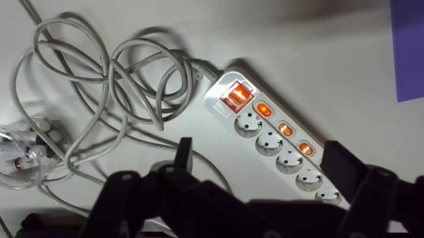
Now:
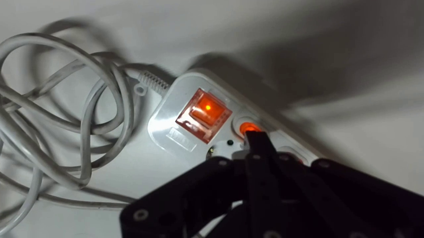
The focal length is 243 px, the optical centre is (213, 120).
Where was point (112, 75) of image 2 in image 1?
[183, 65]
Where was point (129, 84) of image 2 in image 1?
[191, 72]
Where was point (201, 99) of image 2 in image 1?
[237, 87]
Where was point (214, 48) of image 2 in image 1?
[246, 54]
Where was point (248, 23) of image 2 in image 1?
[269, 42]
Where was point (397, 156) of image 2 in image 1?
[353, 133]
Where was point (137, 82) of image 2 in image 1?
[197, 71]
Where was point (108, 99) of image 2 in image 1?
[174, 79]
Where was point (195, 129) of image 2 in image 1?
[230, 104]
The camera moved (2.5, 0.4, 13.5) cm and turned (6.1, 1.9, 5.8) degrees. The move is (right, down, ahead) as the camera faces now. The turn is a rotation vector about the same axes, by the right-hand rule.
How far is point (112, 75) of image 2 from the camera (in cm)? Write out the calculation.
Match in image 1: (183, 65)
Lens distortion: small
Without the rotation = (183, 65) rotated by (-6.1, -1.9, -5.8) degrees = (171, 95)
Parallax in x = 171 − 112 = 59 px
Pixels from centre = 171 − 213 = -42 px
Depth = (focal length × move right − pixels from centre × move ahead) / parallax = (243 × 2.5 − (-42) × 13.5) / 59 = (607.5 − (-567)) / 59 = 1174.5 / 59 = 19.9 cm
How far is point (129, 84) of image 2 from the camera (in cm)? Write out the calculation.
Match in image 1: (191, 72)
Lens distortion: small
Without the rotation = (191, 72) rotated by (-6.1, -1.9, -5.8) degrees = (180, 101)
Parallax in x = 180 − 129 = 51 px
Pixels from centre = 180 − 213 = -33 px
Depth = (focal length × move right − pixels from centre × move ahead) / parallax = (243 × 2.5 − (-33) × 13.5) / 51 = (607.5 − (-445.5)) / 51 = 1053 / 51 = 20.6 cm
